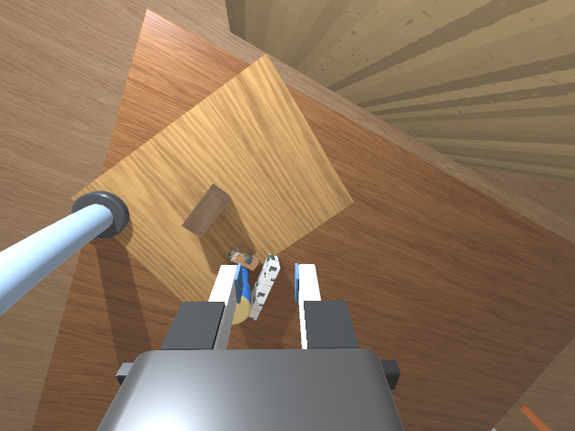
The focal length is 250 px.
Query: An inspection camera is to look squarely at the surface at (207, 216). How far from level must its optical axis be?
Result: 90°
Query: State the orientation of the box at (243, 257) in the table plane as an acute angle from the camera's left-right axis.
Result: 32°
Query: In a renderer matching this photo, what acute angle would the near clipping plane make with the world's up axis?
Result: 69°
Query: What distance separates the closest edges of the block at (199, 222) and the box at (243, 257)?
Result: 0.07 m
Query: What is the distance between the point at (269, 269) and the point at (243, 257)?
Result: 0.06 m
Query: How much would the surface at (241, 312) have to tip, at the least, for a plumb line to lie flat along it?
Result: 90°
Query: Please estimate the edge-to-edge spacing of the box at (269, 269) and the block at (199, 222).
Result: 0.14 m
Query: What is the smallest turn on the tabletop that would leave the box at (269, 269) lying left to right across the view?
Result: 66°
